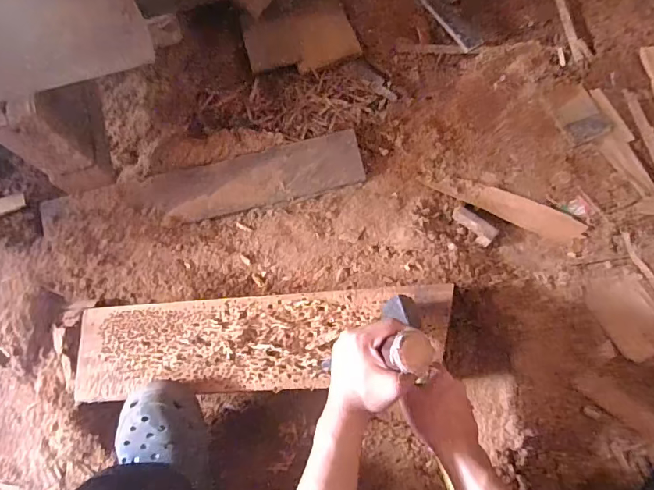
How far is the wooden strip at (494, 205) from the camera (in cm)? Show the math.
Edges: (423, 178), (575, 239)
True span ≈ 25.1 cm
Span in pixels = √((575 − 423)² + (239 − 178)²) = 164 px
Focal length ≈ 450 px
Depth = focal length × true span / span in pixels = 450 × 25.1 / 164 = 68.9 cm
